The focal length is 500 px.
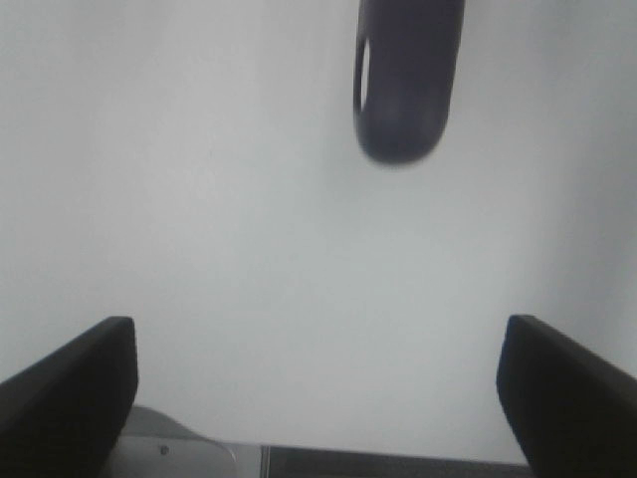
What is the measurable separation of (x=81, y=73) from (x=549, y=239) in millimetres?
275

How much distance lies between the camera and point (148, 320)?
11.94 inches

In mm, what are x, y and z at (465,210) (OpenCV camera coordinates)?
(84, -7, 285)

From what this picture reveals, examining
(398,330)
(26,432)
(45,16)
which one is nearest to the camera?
(26,432)

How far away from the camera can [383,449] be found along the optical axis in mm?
329

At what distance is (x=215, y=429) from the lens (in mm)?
325

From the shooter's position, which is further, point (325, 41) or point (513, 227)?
point (513, 227)

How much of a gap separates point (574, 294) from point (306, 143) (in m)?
0.18

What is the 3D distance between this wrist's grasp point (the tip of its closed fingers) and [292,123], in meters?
0.17

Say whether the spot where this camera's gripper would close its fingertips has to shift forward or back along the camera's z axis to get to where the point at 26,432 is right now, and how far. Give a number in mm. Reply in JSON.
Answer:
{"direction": "back", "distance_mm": 44}

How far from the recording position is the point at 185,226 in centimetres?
28.8

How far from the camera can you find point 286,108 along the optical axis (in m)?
0.27

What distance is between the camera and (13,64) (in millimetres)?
265

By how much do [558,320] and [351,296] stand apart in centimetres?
12.6

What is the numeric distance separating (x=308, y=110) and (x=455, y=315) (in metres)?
0.15

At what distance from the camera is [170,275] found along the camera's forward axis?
296 millimetres

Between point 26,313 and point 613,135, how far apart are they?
35.2cm

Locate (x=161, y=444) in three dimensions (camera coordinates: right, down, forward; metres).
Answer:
(-0.103, 0.146, 0.329)

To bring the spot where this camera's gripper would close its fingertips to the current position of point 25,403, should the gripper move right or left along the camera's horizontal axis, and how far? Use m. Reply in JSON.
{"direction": "left", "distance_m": 0.046}

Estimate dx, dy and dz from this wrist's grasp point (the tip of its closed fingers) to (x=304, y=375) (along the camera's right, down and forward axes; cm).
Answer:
(-0.9, 6.5, 19.4)

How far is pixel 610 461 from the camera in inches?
3.19

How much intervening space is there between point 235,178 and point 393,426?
7.41 inches

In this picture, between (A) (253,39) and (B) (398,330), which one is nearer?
(A) (253,39)

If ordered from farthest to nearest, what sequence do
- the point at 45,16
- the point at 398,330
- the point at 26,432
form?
the point at 398,330
the point at 45,16
the point at 26,432

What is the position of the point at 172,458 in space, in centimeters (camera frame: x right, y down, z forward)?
(-9.6, 15.6, 33.2)

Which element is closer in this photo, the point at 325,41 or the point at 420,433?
the point at 325,41

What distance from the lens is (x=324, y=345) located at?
30.8 centimetres
